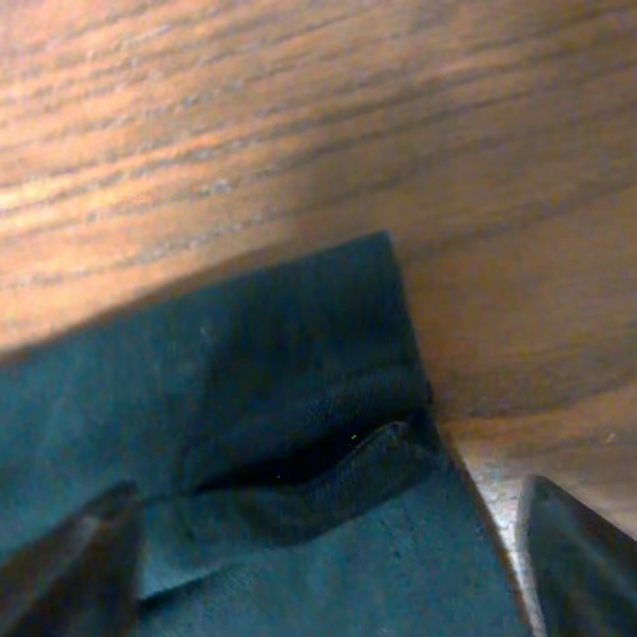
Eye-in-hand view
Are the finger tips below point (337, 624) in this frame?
no
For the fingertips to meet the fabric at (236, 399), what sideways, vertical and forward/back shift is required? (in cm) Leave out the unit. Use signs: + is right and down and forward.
[-2.1, +0.0, +3.9]
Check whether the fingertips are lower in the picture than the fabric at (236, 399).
yes
